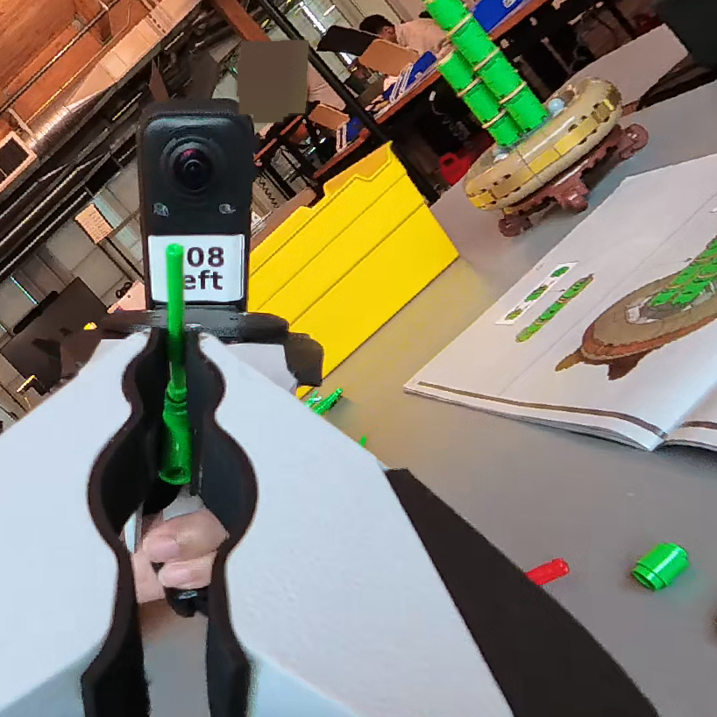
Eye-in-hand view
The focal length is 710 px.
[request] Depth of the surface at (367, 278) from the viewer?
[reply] 56.0 centimeters
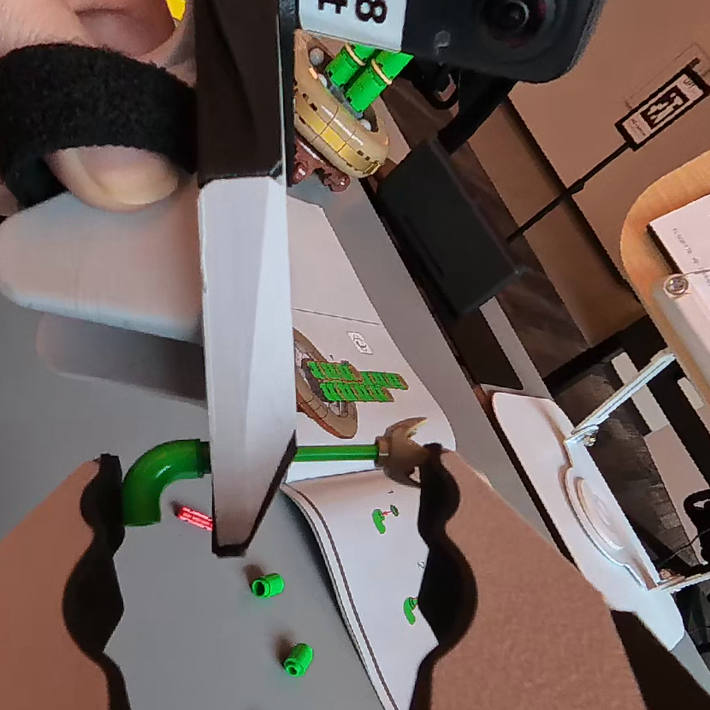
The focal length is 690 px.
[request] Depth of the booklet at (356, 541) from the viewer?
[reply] 28.8 centimeters
